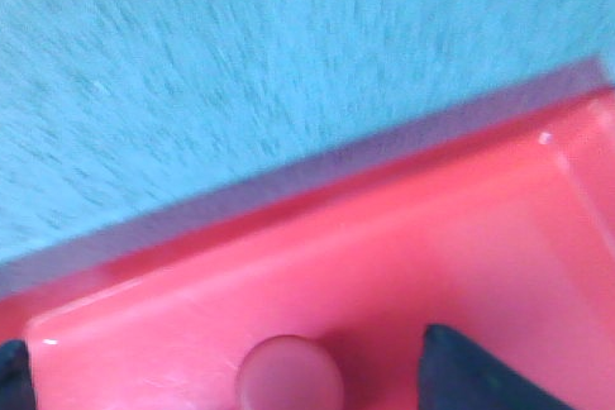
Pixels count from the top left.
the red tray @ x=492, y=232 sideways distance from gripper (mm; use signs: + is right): +127
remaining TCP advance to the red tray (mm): 182
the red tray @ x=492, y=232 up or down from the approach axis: down
